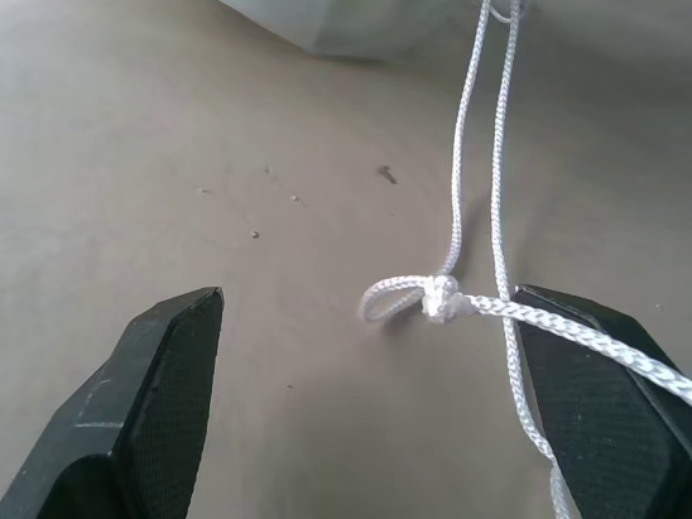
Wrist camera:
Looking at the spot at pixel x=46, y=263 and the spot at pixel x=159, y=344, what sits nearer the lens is the spot at pixel x=159, y=344.
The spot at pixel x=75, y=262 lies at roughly 5 inches from the camera.
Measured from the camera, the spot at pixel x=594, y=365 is 3 inches away.
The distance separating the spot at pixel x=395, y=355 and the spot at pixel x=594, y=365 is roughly 2 inches.
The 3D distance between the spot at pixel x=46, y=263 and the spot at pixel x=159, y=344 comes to 3 inches.
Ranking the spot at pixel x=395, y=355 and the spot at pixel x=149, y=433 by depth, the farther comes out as the spot at pixel x=395, y=355.
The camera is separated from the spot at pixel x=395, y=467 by 4 inches.
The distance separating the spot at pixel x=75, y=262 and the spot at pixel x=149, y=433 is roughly 3 inches.
